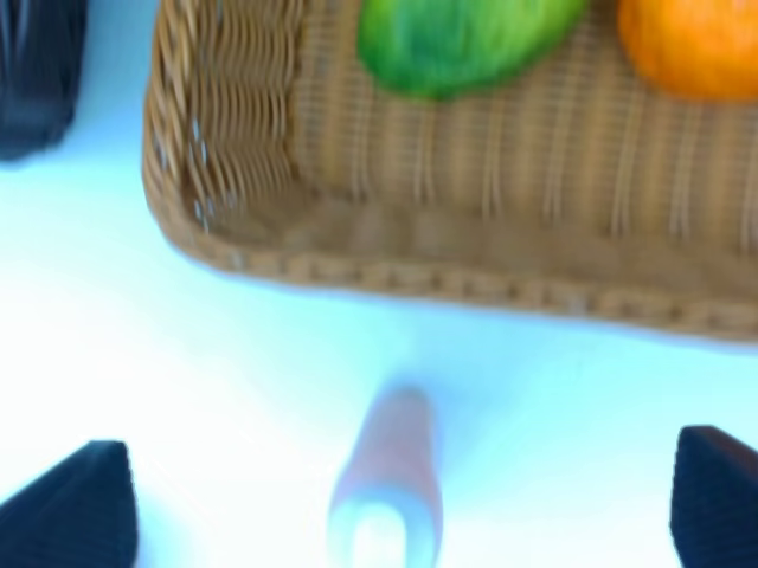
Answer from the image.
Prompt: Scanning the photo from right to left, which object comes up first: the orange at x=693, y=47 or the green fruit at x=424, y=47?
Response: the orange

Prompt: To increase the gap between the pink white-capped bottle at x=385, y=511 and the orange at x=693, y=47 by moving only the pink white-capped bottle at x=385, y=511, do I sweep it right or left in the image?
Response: left

